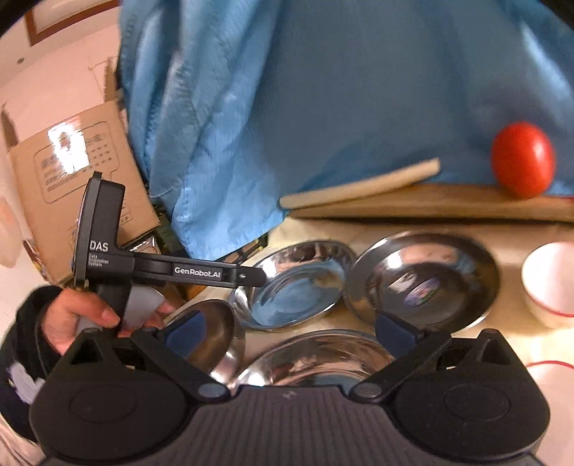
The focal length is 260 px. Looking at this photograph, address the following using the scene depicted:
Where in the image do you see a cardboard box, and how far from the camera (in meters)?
[72, 179], 0.233 meters

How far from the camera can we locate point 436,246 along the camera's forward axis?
283mm

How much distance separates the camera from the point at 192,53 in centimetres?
23.3

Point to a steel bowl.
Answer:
(215,333)

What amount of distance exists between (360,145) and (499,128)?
0.19 meters

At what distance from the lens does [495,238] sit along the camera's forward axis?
0.809ft

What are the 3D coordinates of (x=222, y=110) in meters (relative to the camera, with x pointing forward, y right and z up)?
(0.271, -0.081, 0.159)

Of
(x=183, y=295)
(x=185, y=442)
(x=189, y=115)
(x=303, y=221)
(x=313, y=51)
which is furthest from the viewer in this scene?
(x=303, y=221)

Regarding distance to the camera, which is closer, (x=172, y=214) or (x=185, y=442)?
(x=185, y=442)

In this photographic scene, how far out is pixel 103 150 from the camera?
255 millimetres

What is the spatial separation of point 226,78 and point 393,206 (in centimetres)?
25.0

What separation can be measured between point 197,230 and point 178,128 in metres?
0.14

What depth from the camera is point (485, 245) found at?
0.25 metres

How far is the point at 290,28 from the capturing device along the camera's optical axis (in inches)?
10.30

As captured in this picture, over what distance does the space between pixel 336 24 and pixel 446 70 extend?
148mm

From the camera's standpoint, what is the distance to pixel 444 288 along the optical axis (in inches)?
9.60

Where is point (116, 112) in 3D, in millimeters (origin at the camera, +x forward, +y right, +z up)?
(256, -230, 178)

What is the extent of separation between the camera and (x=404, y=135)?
0.31m

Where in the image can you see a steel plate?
(316, 358)

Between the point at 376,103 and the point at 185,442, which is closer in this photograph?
the point at 185,442
